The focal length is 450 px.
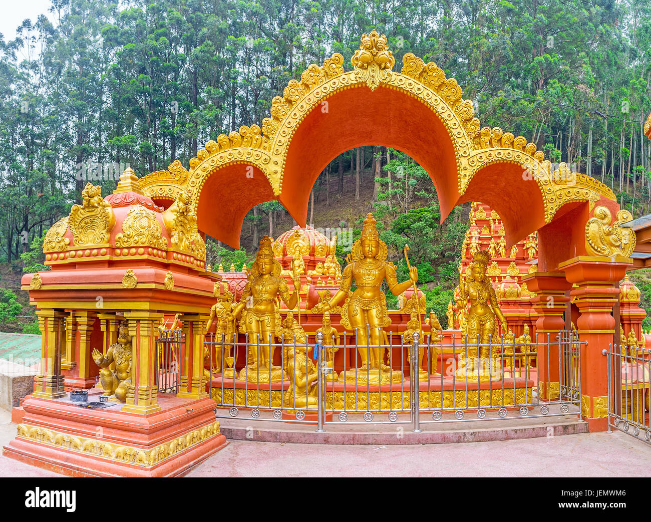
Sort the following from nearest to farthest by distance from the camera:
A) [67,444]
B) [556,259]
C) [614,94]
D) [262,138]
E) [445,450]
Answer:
[67,444] < [445,450] < [262,138] < [556,259] < [614,94]

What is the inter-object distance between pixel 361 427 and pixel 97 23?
45.8m

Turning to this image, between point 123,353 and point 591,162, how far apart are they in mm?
39256

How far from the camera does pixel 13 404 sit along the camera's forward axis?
6.57 meters

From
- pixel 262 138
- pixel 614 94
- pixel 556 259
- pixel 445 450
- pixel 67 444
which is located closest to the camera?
pixel 67 444

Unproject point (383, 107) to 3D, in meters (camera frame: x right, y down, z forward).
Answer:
(0.90, -2.38, 7.04)

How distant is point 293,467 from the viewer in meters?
4.81

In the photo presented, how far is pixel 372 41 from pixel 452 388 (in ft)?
17.2

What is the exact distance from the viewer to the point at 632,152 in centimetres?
3628

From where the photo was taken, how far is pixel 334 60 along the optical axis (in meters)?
6.45

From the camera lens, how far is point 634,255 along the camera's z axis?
7.54 meters

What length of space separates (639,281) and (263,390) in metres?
27.5

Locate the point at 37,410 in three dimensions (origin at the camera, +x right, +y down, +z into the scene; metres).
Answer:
(-3.18, 1.64, 4.98)

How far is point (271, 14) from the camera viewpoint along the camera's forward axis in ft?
120

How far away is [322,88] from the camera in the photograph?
21.1 feet

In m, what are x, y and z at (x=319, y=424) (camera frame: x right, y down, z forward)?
(-0.07, 2.08, 5.76)

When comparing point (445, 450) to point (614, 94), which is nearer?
point (445, 450)

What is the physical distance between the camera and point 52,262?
507cm

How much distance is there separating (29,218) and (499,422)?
131 feet

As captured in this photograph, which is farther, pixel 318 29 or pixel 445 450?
pixel 318 29

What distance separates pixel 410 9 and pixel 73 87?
2740 cm

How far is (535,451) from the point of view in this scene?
542cm

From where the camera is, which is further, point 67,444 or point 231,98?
point 231,98
